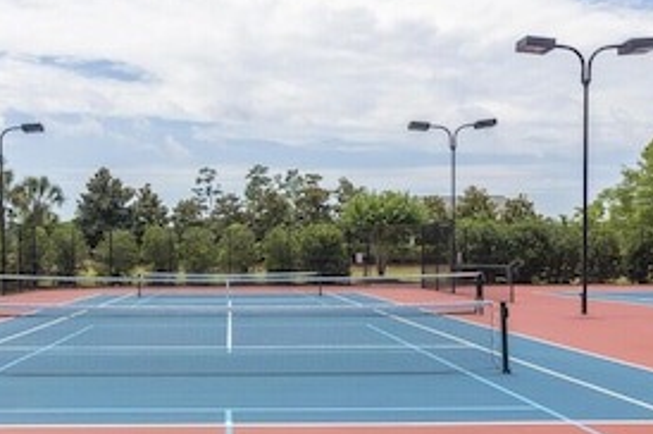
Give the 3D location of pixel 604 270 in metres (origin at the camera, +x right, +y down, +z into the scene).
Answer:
(15.65, 3.23, 51.54)

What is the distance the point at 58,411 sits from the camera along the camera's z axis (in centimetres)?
1025

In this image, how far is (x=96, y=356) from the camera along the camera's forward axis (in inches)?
628

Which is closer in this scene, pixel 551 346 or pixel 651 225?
pixel 551 346

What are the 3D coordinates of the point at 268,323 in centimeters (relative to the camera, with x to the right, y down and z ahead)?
(-163, 295, 2375)

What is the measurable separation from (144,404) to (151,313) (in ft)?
54.3

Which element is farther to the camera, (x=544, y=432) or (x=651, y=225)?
(x=651, y=225)

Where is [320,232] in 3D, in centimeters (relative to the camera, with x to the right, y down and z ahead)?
(-40, 89, 4616)

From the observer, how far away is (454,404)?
11.2 m

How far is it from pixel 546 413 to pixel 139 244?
3870 cm

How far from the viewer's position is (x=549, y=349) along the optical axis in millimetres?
18054

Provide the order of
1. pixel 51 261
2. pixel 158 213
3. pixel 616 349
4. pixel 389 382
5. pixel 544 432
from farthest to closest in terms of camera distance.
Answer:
pixel 158 213, pixel 51 261, pixel 616 349, pixel 389 382, pixel 544 432

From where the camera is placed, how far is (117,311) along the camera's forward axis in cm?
2786

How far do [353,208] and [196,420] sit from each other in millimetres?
56573

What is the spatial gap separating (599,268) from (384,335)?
3327cm

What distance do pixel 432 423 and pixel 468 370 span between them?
15.9 ft

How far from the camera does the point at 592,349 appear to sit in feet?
59.4

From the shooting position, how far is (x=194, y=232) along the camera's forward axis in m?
46.3

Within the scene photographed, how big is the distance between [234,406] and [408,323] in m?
14.9

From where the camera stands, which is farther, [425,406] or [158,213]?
[158,213]

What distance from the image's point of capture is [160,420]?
9.67 meters

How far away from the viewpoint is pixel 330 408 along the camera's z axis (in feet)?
35.0

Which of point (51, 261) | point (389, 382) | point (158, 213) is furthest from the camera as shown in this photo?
point (158, 213)
